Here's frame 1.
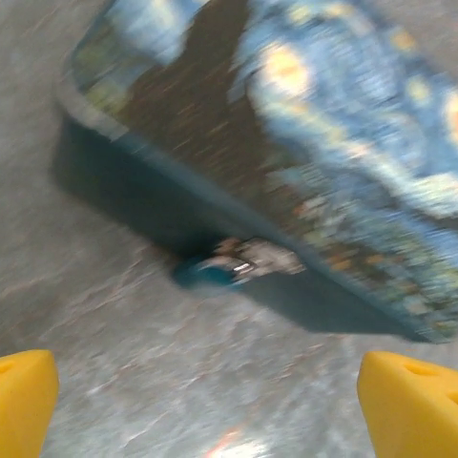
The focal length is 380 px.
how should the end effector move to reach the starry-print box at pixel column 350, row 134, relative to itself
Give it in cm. right 5.5 cm; up 4.3 cm; forward 7.7 cm
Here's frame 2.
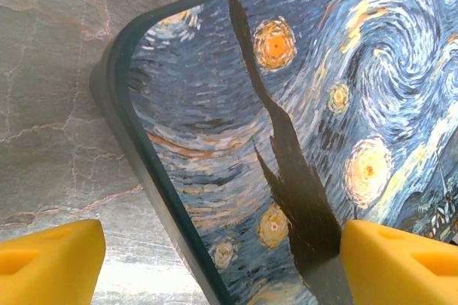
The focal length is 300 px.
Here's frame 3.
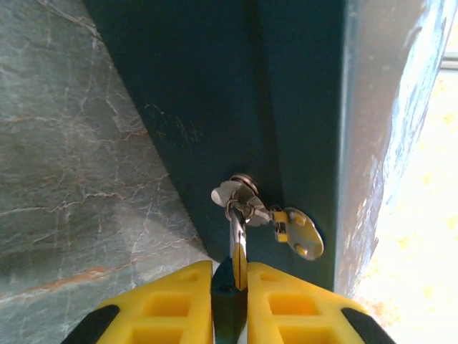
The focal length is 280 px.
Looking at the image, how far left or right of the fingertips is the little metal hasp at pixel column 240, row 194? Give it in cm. right 0.3 cm
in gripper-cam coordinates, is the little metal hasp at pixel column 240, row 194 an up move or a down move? up
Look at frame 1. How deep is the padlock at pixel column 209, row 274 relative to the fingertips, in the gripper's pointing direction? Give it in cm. 6.3 cm
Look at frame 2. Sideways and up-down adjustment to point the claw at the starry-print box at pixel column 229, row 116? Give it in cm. right 0.2 cm; up 4.4 cm
